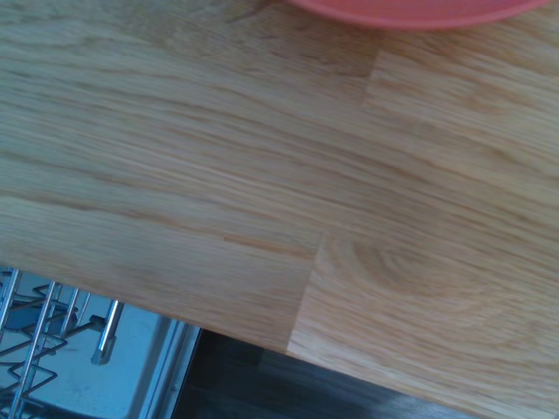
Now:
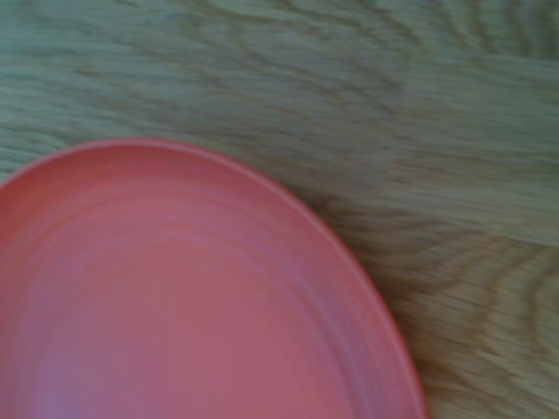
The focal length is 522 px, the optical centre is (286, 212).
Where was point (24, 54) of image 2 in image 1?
out of view
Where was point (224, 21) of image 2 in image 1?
out of view
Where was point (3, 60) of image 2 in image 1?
out of view
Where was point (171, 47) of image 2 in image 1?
out of view
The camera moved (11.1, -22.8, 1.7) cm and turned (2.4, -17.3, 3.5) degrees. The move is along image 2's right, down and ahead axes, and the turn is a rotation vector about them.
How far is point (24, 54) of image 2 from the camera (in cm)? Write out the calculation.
Match in image 1: out of view, so can't triangulate
Depth by eye ≈ 20.7 cm
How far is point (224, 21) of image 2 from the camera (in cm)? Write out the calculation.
Match in image 1: out of view, so can't triangulate
Depth by eye ≈ 17.9 cm
